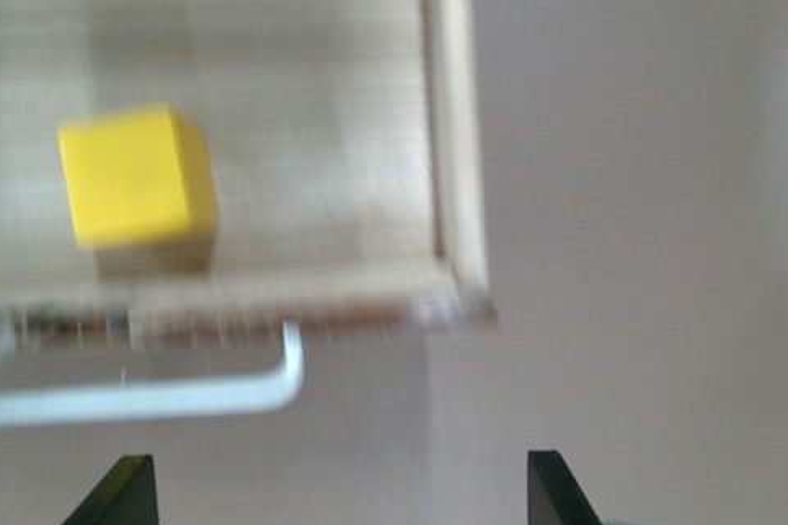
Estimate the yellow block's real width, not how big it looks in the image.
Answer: 0.060 metres
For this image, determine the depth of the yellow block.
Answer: 0.254 metres
